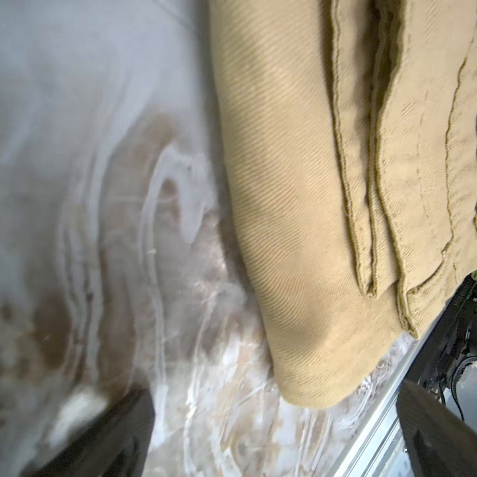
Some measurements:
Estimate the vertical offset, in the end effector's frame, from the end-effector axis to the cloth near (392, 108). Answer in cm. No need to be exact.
It's 8 centimetres up.
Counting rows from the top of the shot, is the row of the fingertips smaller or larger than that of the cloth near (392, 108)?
The row number is larger for the fingertips.
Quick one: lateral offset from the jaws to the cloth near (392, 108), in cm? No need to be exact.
About 4 centimetres right, I think.
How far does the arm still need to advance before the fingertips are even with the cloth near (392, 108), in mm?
About 51 millimetres, forward only.
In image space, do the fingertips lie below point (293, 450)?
No.
